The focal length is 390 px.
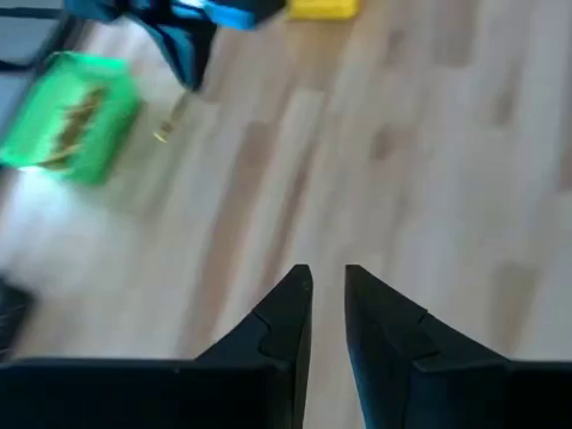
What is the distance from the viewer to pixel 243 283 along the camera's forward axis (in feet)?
1.227

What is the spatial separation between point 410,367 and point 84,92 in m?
0.549

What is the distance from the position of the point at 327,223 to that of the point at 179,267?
0.518 ft

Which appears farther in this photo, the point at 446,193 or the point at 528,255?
the point at 446,193

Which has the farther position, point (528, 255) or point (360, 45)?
point (360, 45)

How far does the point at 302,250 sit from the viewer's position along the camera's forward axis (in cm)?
37.0

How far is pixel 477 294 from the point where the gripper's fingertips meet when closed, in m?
0.259

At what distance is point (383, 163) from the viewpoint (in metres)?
0.378

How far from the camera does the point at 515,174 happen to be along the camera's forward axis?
34.1 centimetres

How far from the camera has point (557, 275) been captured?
30.6 centimetres

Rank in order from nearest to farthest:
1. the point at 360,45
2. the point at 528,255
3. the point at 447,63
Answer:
1. the point at 528,255
2. the point at 447,63
3. the point at 360,45

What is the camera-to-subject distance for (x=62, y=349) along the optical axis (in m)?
0.400

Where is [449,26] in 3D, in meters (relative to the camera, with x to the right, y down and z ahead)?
(0.177, -0.203, 0.411)

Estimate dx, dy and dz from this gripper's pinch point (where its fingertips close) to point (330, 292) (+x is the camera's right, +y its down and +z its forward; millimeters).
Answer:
(28, 51, 240)

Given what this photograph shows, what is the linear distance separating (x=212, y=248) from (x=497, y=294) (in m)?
0.265

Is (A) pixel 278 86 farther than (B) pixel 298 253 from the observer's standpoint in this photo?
Yes

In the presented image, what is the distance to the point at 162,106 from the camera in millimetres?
478

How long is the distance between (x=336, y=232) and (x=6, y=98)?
2.212 m

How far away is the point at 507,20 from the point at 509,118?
0.118m

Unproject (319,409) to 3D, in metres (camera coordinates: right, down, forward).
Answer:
(0.028, 0.163, 0.319)

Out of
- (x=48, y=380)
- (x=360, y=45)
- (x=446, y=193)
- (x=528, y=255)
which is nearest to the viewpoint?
(x=48, y=380)

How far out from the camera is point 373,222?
1.183 feet

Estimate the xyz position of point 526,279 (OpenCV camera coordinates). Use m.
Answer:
(0.198, 0.054, 0.311)

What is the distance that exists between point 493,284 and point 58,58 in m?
0.534

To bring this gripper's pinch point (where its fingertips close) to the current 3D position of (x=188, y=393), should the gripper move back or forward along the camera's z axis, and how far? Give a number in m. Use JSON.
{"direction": "back", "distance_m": 0.075}

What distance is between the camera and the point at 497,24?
397mm

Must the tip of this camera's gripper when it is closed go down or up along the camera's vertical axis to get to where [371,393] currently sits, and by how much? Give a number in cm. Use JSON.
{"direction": "down", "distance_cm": 1.8}
